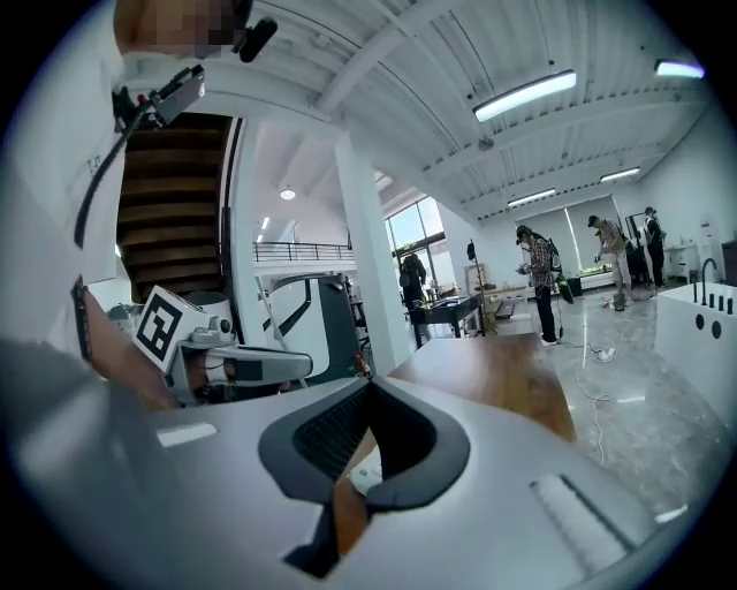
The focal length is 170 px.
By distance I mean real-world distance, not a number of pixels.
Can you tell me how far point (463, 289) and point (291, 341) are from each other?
238.94 inches

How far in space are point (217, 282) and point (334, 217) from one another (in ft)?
21.689

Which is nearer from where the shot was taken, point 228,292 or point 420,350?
point 420,350

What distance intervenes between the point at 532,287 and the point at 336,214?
8.053m

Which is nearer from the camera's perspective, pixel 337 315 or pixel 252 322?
pixel 252 322

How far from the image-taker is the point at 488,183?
9.526 feet

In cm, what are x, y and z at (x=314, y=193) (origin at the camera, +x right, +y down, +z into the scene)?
(-214.5, -372.4, 583.2)

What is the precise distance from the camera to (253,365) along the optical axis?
0.141 meters

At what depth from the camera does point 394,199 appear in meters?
6.906

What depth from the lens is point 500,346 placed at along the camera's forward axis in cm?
67.6

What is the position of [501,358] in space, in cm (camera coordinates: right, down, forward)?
(50.9, 26.4, 56.3)

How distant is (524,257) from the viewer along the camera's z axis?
409.3cm

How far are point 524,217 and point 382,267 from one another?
5462 millimetres

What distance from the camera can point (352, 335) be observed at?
1538mm

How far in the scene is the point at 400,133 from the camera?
1694 millimetres

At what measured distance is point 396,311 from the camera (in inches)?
52.59

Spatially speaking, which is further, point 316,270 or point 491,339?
point 316,270
